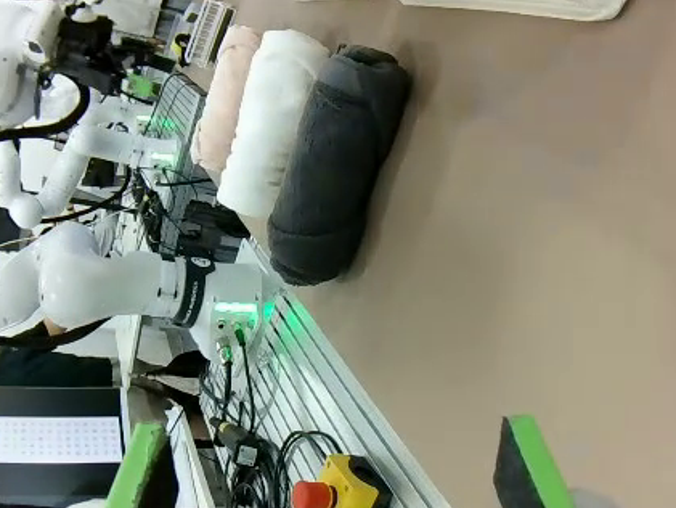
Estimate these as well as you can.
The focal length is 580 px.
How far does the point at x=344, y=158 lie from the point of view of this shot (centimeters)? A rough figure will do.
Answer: It's roughly 47 centimeters from the lens.
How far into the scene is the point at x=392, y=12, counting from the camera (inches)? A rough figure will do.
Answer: Close to 21 inches.
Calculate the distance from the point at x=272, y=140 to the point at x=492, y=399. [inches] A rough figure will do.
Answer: Straight line: 15 inches.
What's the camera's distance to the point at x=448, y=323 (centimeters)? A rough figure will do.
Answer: 40 centimeters, roughly.
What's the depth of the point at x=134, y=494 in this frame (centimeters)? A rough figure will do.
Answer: 11 centimeters, roughly.
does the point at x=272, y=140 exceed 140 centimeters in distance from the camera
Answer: No
